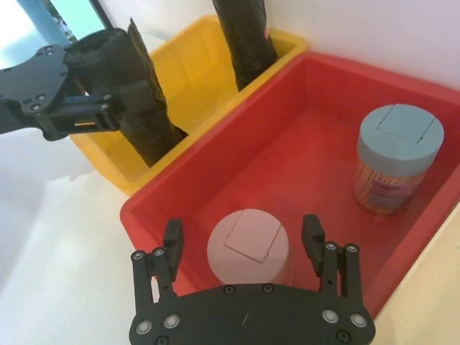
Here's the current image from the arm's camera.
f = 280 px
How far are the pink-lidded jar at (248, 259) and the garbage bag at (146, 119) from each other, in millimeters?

That's roughly 140mm.

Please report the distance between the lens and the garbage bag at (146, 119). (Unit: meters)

It's about 0.232m away.

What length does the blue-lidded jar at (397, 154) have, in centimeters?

I'd put the blue-lidded jar at (397, 154) at 8.7cm.

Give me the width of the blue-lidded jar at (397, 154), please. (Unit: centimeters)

The blue-lidded jar at (397, 154): about 4.9cm.

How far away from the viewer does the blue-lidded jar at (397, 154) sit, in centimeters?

Roughly 17.5cm.

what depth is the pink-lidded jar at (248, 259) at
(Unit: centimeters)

About 16.8cm from the camera.

